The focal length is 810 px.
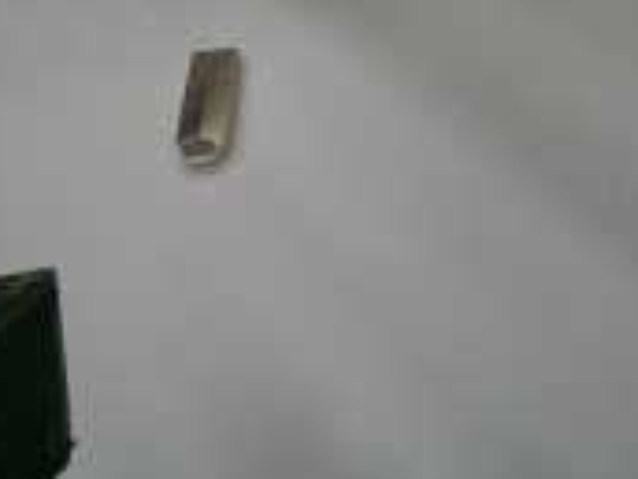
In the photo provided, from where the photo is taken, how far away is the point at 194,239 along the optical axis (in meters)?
0.182

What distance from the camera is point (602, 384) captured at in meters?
0.145

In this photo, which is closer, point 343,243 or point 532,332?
point 532,332

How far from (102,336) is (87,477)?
0.099 feet

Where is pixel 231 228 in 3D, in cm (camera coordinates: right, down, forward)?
(-1.9, -0.2, 18.2)

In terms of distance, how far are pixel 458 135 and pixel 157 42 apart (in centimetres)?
9.1

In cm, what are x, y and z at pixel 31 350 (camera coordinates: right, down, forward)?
(-2.9, 1.1, 8.3)

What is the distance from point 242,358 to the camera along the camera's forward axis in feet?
0.532

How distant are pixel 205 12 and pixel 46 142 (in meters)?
0.058

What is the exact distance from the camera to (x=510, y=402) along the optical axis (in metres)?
0.147

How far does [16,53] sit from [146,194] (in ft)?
0.240

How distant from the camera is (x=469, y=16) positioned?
21.0 centimetres

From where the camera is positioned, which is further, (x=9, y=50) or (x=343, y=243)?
(x=9, y=50)

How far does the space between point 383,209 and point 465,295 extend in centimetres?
2.8

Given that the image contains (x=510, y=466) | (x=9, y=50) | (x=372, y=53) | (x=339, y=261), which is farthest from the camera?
(x=9, y=50)

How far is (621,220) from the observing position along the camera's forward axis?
0.165 metres

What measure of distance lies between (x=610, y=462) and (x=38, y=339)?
0.099 meters

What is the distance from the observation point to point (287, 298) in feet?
0.552

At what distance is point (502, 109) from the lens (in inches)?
7.43

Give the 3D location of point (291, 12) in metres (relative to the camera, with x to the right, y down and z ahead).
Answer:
(-0.007, -0.063, 0.223)

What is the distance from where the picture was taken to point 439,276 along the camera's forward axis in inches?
6.49

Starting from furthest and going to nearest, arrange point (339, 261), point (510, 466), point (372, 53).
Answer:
point (372, 53), point (339, 261), point (510, 466)

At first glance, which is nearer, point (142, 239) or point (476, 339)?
point (476, 339)
